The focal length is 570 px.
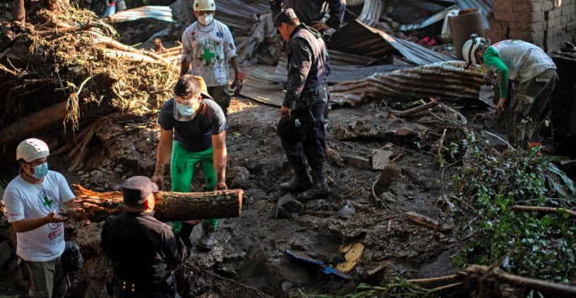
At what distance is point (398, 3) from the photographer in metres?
14.5

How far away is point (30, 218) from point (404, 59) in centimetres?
785

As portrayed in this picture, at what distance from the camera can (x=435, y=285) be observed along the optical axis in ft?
14.8

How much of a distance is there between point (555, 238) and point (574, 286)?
139 centimetres

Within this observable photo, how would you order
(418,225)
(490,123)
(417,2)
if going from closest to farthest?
(418,225) < (490,123) < (417,2)

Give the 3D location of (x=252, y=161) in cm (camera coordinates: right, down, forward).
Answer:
(-44, 16, 703)

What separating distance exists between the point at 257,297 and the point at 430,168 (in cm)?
258

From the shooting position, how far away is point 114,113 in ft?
26.2

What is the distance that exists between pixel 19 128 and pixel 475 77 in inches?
257

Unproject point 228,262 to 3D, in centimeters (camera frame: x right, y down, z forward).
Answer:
(-58, 110, 553)

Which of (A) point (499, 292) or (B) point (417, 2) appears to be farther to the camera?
(B) point (417, 2)

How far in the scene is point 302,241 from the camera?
5602 mm

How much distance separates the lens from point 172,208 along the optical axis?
4.74 metres

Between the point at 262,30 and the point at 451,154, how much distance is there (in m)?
7.71

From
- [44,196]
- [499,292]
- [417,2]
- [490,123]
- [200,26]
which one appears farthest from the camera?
[417,2]

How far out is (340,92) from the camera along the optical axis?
9.22m

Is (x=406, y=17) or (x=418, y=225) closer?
(x=418, y=225)

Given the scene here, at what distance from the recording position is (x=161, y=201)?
471 centimetres

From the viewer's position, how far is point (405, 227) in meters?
5.30

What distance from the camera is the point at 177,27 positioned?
1430 centimetres

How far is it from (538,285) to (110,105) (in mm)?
6241

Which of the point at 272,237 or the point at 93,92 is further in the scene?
the point at 93,92

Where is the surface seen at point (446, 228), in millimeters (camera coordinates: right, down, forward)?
(1420, 714, 5078)
